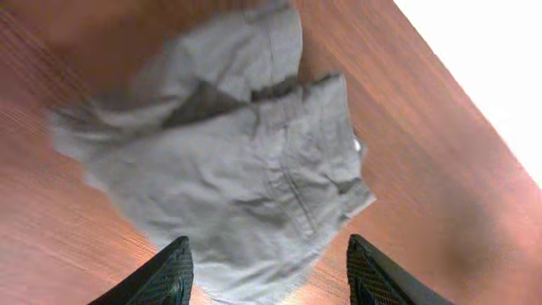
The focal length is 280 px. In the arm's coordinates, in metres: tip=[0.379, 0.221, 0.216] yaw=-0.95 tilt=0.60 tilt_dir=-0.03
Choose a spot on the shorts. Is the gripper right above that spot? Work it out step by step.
Shorts: pixel (246, 161)
Where the gripper would land: (193, 184)
Offset right in the picture ≈ 0.042 m
Offset up in the picture ≈ 0.026 m
Picture right, in the arm's axes = (cos(yaw), sin(yaw)) = (cos(-0.95), sin(-0.95)) = (0.582, -0.813)
Picture up, in the arm's axes = (-sin(yaw), cos(yaw)) = (0.813, 0.582)
Move = offset right × picture right + offset up × picture up = 0.042 × (0.582, -0.813) + 0.026 × (0.813, 0.582) = (0.046, -0.019) m
Target = tip + move = (0.379, 0.221) + (0.046, -0.019) = (0.425, 0.202) m
Length of the move = √(0.046² + (-0.019)²) = 0.050 m
Lined up (within 0.02 m)? 0.050 ≥ 0.02, so no
